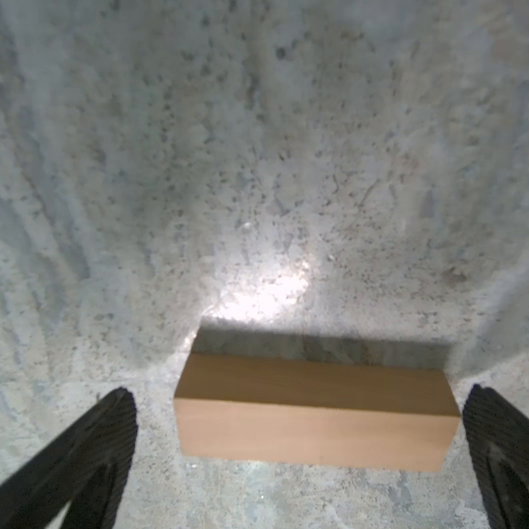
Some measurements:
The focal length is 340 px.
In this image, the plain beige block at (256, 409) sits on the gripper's left.
